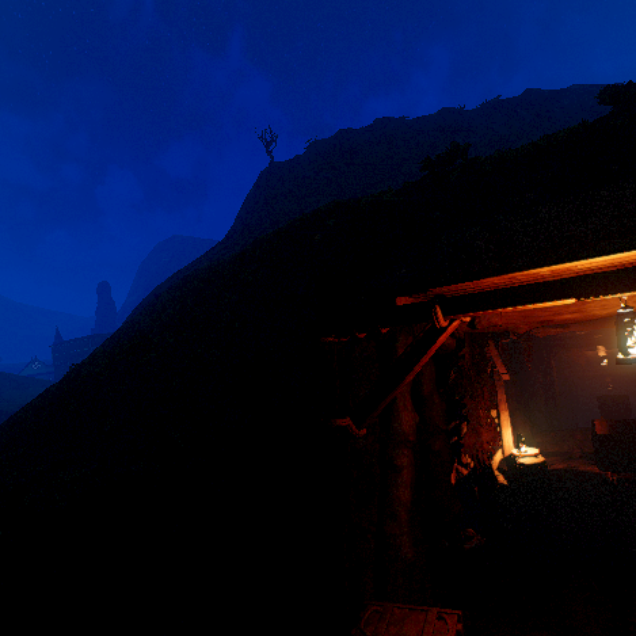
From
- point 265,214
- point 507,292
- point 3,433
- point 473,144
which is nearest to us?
point 507,292

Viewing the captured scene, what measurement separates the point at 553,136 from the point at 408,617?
927 cm

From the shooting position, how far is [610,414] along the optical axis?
16333mm

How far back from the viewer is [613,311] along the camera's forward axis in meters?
5.21

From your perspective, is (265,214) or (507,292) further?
(265,214)

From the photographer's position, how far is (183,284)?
56.9ft

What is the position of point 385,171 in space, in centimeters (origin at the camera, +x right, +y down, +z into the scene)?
(504, -1093, 3223)

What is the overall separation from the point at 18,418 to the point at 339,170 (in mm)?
28770

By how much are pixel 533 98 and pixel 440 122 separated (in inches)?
338

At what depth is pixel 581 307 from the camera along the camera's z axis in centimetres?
535

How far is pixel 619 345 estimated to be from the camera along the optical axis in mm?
3298

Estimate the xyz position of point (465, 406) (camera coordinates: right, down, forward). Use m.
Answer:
(2.87, 1.70, 8.43)

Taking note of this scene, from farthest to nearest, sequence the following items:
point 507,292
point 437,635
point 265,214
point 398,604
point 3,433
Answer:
point 265,214
point 3,433
point 398,604
point 437,635
point 507,292

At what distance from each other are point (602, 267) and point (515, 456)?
21.7 feet

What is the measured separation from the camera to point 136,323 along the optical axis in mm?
18363

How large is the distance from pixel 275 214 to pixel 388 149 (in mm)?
10295

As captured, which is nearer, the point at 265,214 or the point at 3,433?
the point at 3,433

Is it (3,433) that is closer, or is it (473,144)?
(3,433)

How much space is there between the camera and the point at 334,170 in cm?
3508

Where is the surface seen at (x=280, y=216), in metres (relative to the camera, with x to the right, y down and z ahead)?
(-2.97, -7.94, 33.72)

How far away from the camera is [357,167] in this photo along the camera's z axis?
34.2 m

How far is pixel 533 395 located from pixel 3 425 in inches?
775

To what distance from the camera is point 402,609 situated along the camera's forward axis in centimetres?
478
